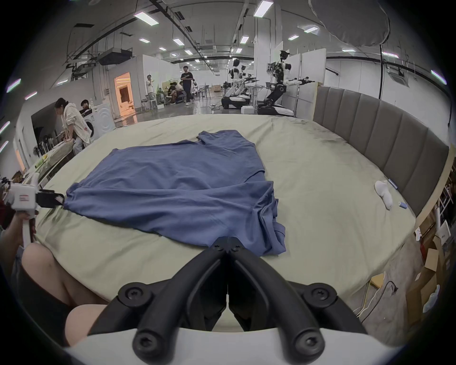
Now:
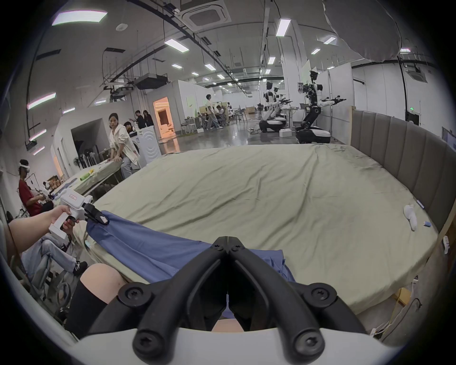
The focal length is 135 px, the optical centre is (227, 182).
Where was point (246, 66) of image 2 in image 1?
[217, 44]
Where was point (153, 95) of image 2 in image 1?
[115, 71]
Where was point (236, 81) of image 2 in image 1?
[205, 58]
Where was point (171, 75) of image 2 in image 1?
[137, 49]
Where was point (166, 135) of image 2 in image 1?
[125, 113]
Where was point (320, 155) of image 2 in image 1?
[276, 124]
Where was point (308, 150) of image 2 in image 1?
[263, 119]
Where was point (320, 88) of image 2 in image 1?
[288, 67]
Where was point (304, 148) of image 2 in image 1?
[260, 118]
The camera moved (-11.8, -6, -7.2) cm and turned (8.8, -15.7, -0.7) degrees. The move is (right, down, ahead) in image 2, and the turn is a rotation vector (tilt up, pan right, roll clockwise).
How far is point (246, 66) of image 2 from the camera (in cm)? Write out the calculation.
Same point in image 1: (217, 44)
Lens distortion: too large to triangulate
Estimated depth ≈ 607.6 cm
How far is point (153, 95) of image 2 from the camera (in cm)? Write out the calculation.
Same point in image 1: (115, 71)
Lens distortion: too large to triangulate
Estimated depth ≈ 613.1 cm
